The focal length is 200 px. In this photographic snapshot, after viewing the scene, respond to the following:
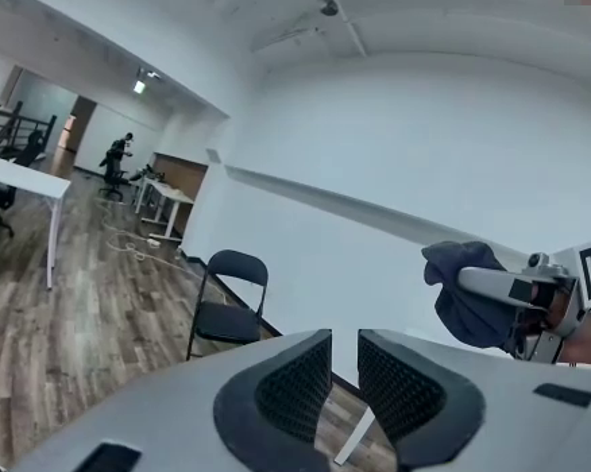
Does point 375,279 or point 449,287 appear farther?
point 375,279

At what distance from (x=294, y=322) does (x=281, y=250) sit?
2.372ft

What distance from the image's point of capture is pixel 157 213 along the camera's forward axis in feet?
13.597

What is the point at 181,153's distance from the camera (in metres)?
4.344

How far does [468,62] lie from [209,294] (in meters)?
3.568

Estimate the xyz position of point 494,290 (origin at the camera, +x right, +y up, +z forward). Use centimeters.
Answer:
(18.4, -5.5, 13.1)

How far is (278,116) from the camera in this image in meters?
2.374

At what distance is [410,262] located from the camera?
126.3 cm

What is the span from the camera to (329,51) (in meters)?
1.916

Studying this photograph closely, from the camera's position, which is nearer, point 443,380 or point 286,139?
point 443,380

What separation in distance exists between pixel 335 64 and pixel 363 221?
78.96 inches

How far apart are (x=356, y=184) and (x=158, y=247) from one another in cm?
317.4

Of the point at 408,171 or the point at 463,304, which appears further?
the point at 408,171

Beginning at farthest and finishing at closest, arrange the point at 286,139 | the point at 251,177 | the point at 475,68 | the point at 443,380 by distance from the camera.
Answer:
the point at 251,177 → the point at 286,139 → the point at 475,68 → the point at 443,380

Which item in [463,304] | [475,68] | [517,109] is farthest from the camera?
[475,68]

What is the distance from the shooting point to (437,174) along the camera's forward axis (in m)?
1.108

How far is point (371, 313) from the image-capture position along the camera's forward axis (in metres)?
1.391

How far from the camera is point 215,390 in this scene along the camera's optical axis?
62 millimetres

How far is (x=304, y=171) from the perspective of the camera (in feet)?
6.186

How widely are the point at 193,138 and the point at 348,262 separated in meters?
4.360

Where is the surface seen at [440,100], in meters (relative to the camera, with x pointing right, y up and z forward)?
(1.080, 1.091, 1.138)

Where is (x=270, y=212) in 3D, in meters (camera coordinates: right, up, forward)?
(-0.282, 0.262, 2.304)

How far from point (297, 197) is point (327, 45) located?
187.0 cm
